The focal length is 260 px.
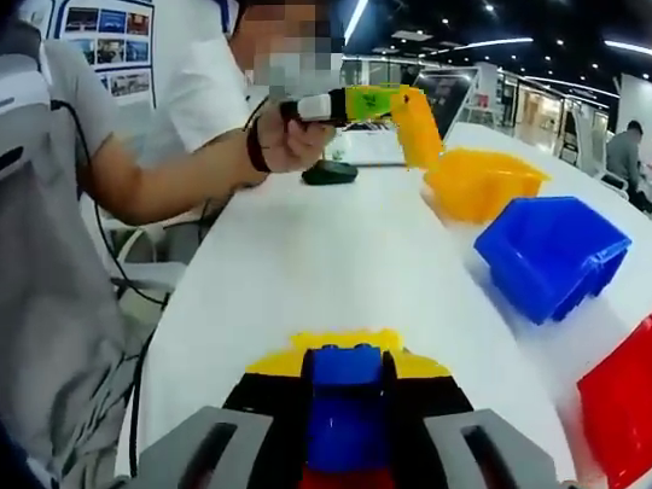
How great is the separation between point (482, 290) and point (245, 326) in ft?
0.722

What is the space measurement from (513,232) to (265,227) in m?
0.300

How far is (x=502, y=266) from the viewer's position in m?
0.193

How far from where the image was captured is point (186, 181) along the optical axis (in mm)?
330

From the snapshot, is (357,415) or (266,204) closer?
(357,415)

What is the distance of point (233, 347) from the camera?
183mm

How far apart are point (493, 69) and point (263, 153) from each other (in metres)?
6.224

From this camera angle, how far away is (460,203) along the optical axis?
0.304 m

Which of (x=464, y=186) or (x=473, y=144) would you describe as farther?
(x=473, y=144)

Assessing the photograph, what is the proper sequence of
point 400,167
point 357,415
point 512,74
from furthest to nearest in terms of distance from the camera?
point 512,74
point 400,167
point 357,415

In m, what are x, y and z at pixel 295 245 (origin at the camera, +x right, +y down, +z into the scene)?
(-0.036, 0.002, 0.294)

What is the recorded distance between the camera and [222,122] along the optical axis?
0.415 metres

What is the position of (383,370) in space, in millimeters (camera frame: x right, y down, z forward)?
(23, 53, 96)

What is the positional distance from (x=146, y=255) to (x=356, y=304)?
22.74 inches

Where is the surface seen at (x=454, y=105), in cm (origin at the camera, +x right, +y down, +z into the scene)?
(28.1, -30.8, 45.2)

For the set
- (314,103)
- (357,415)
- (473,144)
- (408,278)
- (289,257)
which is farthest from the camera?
(473,144)

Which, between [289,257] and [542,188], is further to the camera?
[542,188]

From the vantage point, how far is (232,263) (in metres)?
0.271

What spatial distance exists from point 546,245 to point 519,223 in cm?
7.5

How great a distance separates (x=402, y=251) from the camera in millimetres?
272

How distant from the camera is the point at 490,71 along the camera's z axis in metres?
3.729

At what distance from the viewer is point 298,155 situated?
0.893ft

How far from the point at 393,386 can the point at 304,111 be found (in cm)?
21.5
